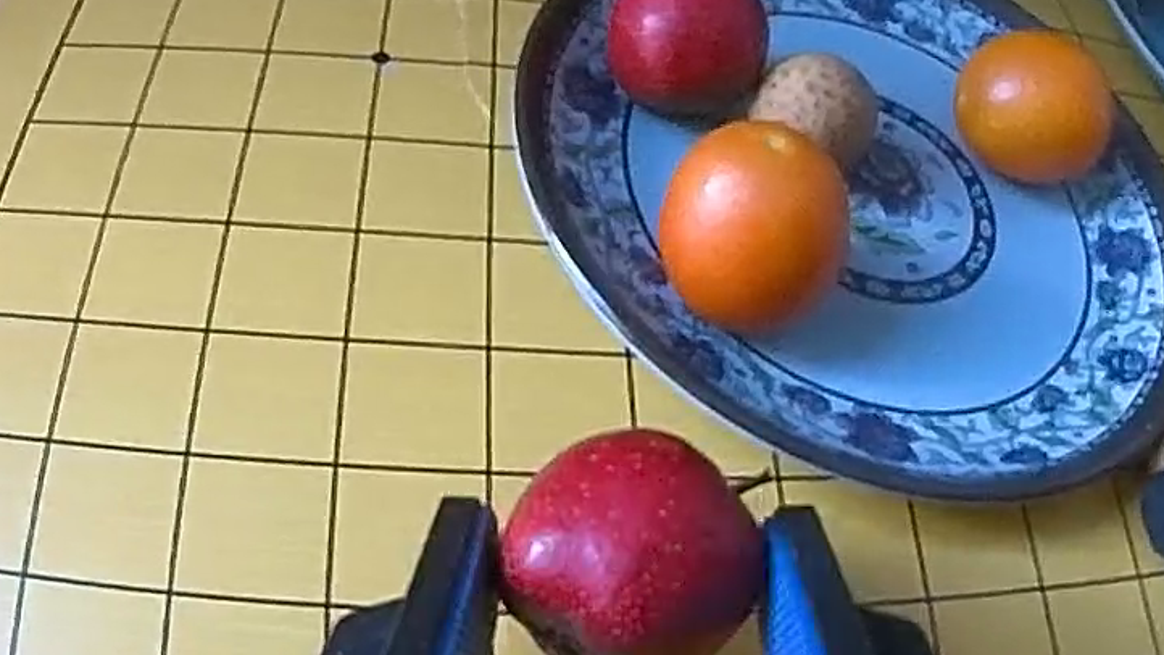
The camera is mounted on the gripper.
To bring the blue-patterned plate seen at (1003, 342) to the orange seen at (753, 212), is the motion to the right or to the left in the image?
A: left B: right
=> A
Does the glossy red fruit seen at (627, 554) appear to the left or to the right of the blue-patterned plate seen at (1003, 342) in the frame?
A: left B: right
=> A
compared to the glossy red fruit seen at (627, 554), is the blue-patterned plate seen at (1003, 342) closer to or farther from the camera?
A: closer B: farther
=> B
Quick check: is the orange seen at (753, 212) narrow enough for fingers that open to 0.07 m?
A: Yes B: No
=> A
If the robot picked up the orange seen at (753, 212) and carried it over to the blue-patterned plate seen at (1003, 342), would it move up or down in the image?
A: down B: up
=> A
Suppose the fingers open to 0.04 m. Is the glossy red fruit seen at (627, 554) narrow enough to slip between them?
A: Yes B: No
=> A
in the photo, does the glossy red fruit seen at (627, 554) have to go down or up to get to the orange seen at (753, 212)?
A: up B: down
=> A
